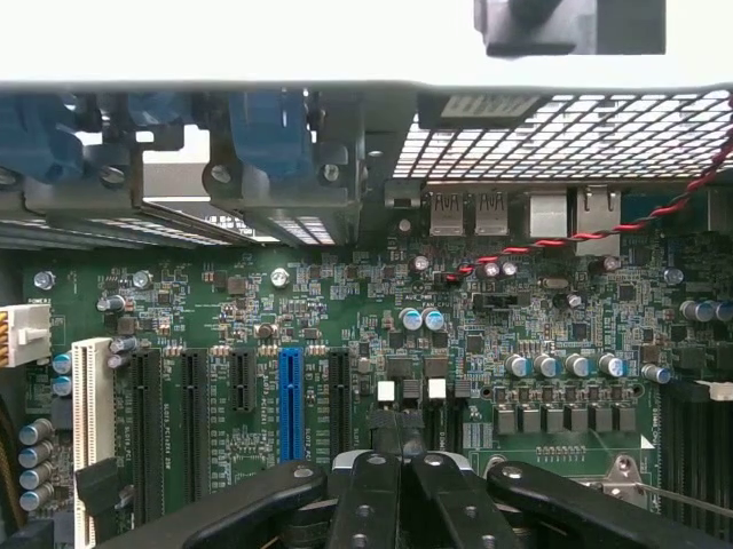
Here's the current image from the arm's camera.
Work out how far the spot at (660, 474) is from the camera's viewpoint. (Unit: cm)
19.9 cm

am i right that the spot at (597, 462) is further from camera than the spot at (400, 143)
Yep

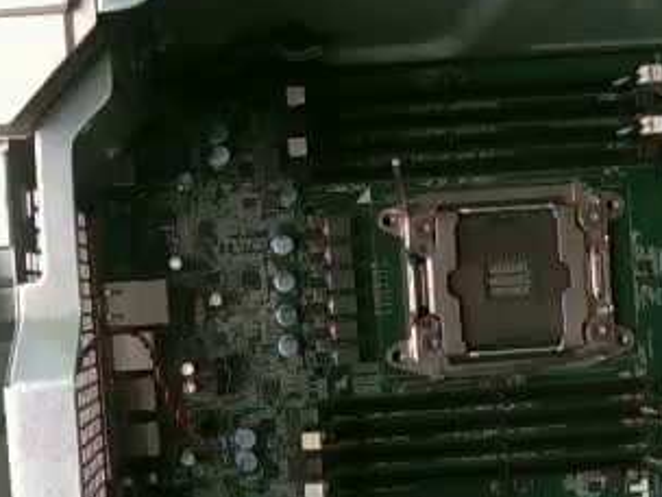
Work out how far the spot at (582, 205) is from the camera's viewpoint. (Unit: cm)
36.2 cm

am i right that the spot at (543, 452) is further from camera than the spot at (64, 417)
Yep

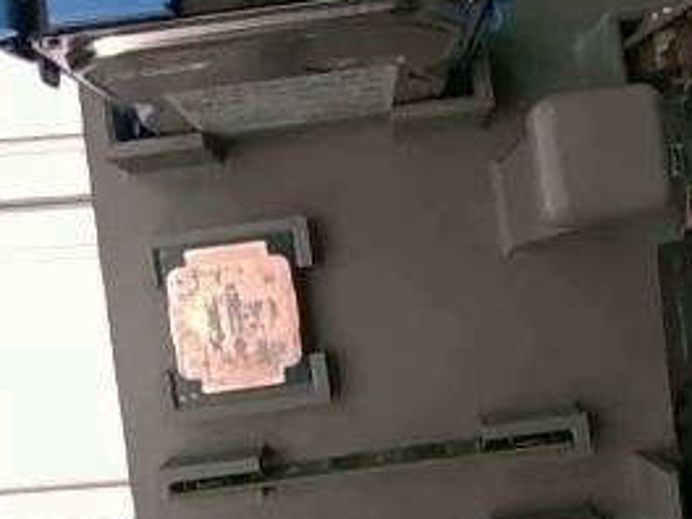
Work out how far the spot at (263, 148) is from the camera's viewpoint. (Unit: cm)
36.6 cm

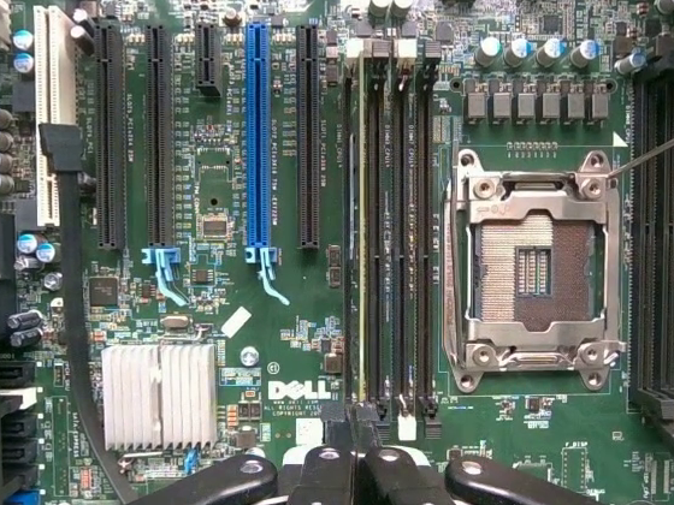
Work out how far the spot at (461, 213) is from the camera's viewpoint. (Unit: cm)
20.6 cm

